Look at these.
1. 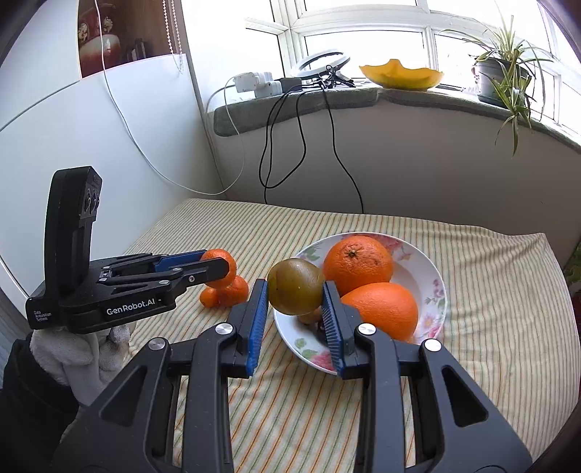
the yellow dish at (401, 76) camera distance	12.2 inches.
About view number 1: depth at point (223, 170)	24.4 inches.
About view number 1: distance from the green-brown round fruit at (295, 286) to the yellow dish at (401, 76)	16.8 inches.
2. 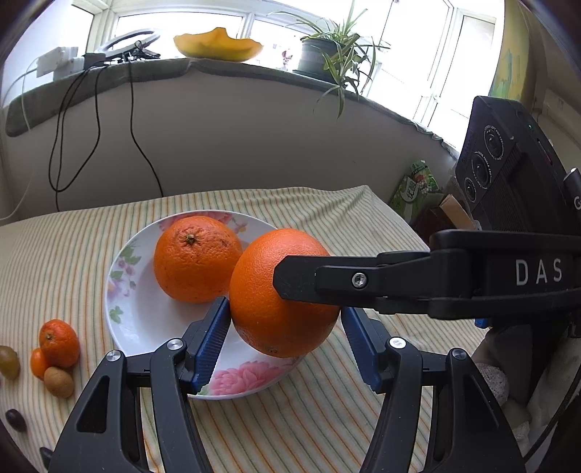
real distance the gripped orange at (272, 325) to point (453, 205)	30.3 inches.
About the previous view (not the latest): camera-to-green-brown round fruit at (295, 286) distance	4.2 inches.
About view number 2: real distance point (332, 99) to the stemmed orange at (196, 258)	18.1 inches.
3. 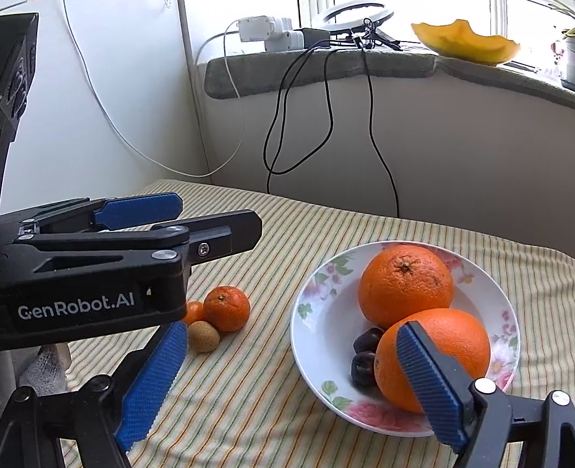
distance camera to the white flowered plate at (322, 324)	8.7 inches.
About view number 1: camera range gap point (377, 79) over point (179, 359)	11.6 inches.
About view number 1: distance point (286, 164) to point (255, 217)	7.2 inches.
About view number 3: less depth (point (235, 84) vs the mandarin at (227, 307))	The mandarin at (227, 307).
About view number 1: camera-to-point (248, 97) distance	22.0 inches.
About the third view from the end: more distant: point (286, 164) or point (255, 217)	Point (286, 164).
